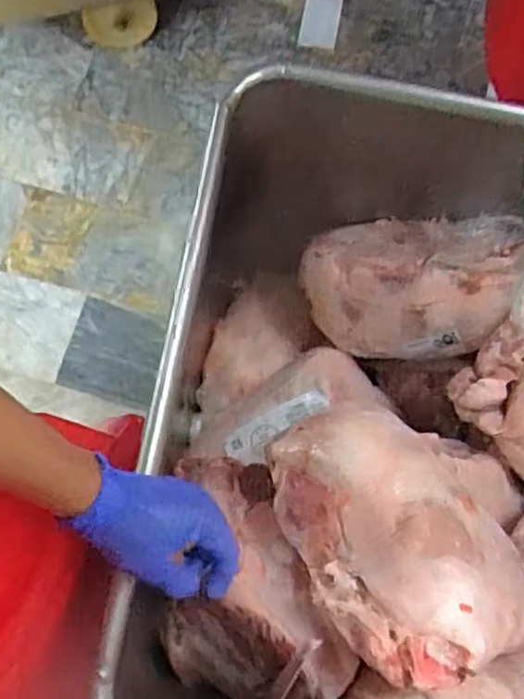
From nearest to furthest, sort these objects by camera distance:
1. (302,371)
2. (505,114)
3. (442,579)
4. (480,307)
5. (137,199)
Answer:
(442,579) → (505,114) → (480,307) → (302,371) → (137,199)

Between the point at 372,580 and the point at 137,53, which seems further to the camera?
the point at 137,53

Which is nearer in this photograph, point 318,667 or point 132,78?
point 318,667

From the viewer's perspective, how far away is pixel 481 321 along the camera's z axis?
2.817 feet

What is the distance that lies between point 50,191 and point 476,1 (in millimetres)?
1046

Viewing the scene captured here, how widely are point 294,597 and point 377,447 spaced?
17.6 centimetres

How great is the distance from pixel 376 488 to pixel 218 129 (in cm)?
39.6

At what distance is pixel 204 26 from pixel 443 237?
982 millimetres

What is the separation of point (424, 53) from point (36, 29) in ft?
2.803

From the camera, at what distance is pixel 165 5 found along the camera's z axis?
5.117ft

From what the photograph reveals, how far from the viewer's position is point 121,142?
1510 mm

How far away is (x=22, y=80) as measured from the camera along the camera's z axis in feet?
5.206

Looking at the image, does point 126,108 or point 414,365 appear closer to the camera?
point 414,365

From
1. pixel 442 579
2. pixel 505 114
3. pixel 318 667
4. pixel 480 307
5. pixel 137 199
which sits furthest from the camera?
pixel 137 199

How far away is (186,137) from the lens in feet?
4.841

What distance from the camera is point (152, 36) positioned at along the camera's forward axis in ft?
5.220

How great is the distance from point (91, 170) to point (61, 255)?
0.216 m

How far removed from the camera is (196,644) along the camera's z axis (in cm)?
78.9

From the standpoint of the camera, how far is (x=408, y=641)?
0.575 metres

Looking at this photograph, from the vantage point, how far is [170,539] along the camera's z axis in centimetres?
49.1

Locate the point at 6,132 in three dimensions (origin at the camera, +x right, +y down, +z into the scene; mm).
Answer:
(-565, -478, 1542)

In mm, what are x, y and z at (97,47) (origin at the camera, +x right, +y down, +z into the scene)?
(-371, -678, 1588)

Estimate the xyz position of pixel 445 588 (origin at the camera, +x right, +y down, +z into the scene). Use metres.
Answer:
(0.154, 0.199, 0.560)
